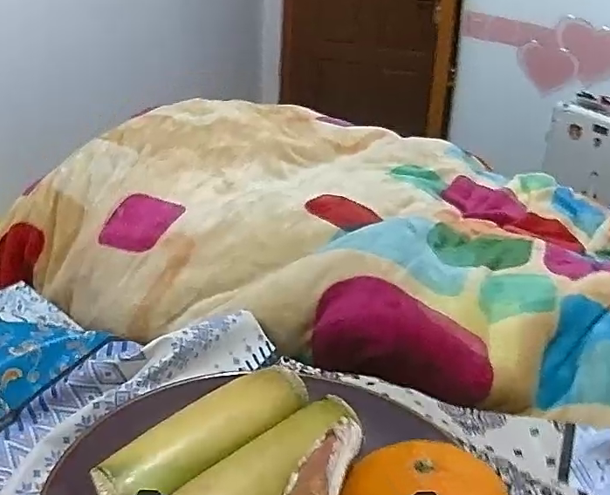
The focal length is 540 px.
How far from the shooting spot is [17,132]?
1410 mm

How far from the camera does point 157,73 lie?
198.8 centimetres

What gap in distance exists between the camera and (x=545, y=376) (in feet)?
1.403

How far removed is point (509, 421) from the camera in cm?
31.6

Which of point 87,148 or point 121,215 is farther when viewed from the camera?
point 87,148

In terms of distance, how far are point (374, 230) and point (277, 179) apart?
25.6 cm

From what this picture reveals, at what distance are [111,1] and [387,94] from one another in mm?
1387

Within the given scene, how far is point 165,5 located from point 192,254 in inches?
68.78

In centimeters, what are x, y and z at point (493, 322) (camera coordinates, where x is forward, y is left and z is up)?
(46.1, -16.9, -6.1)

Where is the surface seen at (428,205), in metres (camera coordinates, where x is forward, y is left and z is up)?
(0.767, -0.175, 0.065)

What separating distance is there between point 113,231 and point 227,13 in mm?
2071

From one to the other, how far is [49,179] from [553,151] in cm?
138.8

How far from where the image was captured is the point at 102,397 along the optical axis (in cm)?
25.4

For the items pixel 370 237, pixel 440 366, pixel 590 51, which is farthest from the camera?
pixel 590 51

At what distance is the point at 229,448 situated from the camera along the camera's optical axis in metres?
0.208

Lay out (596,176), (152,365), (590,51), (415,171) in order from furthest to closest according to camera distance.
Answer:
(590,51), (596,176), (415,171), (152,365)

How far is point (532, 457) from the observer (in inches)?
11.40

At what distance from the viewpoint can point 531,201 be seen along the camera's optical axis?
2.894ft

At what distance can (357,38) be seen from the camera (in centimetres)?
253.2

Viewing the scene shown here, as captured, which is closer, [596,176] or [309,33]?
[596,176]

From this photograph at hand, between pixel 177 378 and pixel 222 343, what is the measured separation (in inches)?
1.90

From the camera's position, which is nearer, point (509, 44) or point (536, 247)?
point (536, 247)

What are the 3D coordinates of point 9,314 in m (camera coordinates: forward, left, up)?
(0.420, 0.258, -0.047)
